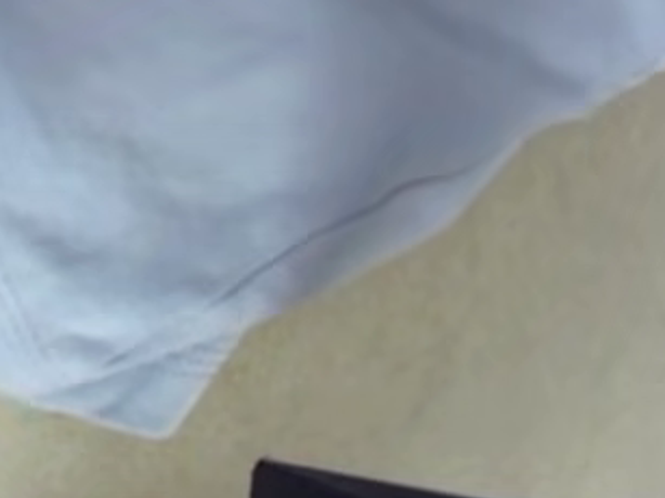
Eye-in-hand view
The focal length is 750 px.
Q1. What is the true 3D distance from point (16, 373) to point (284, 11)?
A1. 8.5 cm

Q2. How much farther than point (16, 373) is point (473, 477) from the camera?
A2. 8.4 cm

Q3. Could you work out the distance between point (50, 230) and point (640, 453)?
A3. 24.1 cm

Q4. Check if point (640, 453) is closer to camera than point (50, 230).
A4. nope

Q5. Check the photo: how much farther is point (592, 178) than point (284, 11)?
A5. 6.4 cm

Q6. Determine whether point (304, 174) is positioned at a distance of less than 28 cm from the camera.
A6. yep

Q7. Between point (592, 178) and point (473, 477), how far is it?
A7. 9.0 cm

